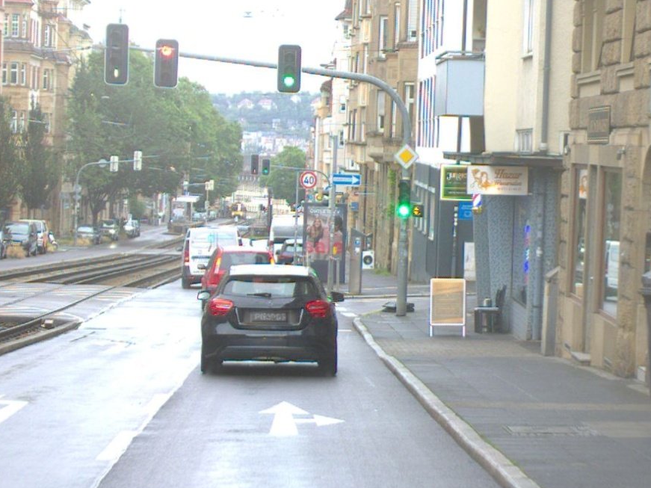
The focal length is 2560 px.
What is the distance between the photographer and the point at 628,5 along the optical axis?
36361 mm

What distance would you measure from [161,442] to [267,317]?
39.0ft

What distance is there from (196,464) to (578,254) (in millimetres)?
26918

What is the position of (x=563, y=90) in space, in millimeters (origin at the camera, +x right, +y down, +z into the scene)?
(4094, -2636, 44241)

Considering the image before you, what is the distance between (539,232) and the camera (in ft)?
159

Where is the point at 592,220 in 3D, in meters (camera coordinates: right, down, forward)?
(3.95, -0.34, 38.01)

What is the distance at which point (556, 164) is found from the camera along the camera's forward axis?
44318mm

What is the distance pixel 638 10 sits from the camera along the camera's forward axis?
1327 inches

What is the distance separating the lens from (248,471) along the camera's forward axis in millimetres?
17231

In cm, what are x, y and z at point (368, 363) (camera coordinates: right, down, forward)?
(54, 150, 3223)

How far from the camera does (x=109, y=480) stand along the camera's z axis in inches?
650

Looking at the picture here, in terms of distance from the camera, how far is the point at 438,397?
2646 cm

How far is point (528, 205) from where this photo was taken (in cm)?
4837

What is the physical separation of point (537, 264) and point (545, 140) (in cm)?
260

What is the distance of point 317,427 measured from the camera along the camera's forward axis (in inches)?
873
